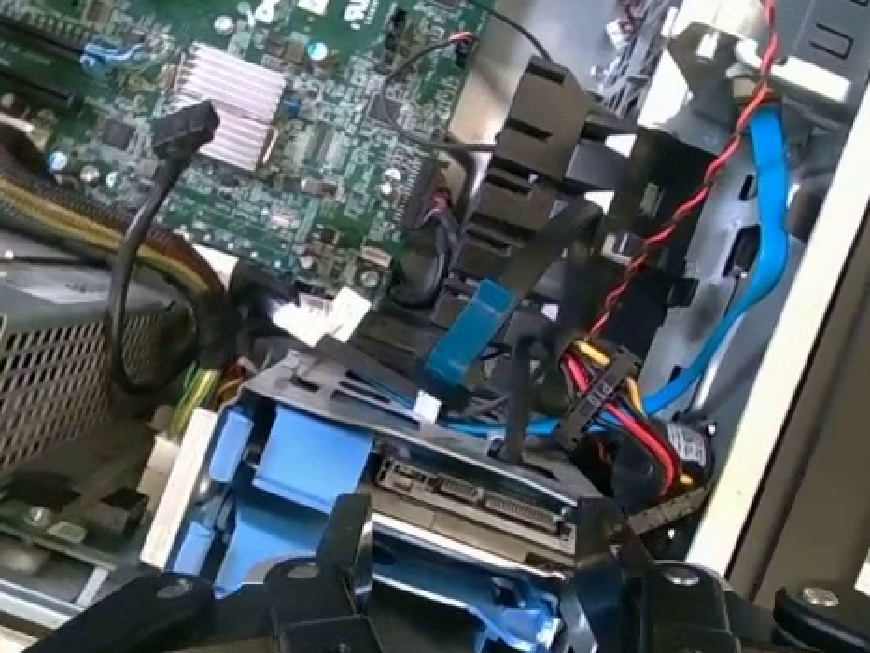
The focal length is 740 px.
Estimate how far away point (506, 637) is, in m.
0.208
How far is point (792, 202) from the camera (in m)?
0.193
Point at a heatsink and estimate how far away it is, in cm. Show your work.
Position in the image: (243, 92)
Opposite edges: (173, 88), (273, 126)
Apparent size = sqrt((273 - 173)**2 + (126 - 88)**2) = 107 px
Physical size ~ 4.7 cm
Depth = focal length * physical size / apparent size = 740 * 4.7 / 107 = 32.5 cm
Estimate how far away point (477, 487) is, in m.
0.206
